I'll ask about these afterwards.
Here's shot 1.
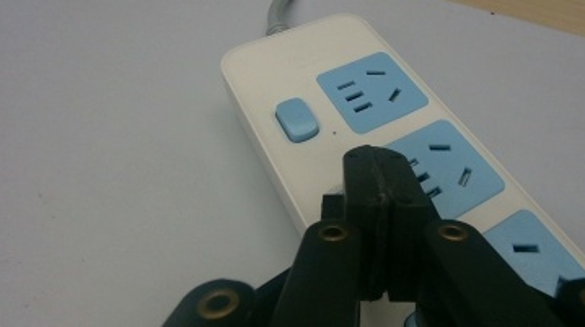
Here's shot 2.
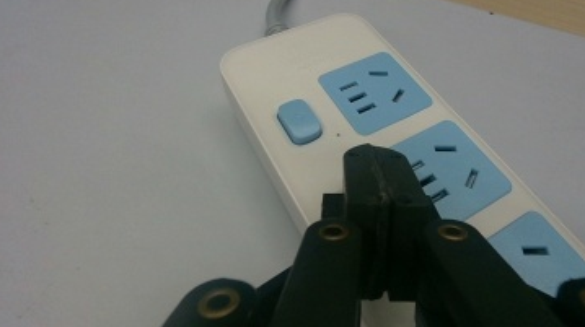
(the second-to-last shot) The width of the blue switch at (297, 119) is 0.012 m.
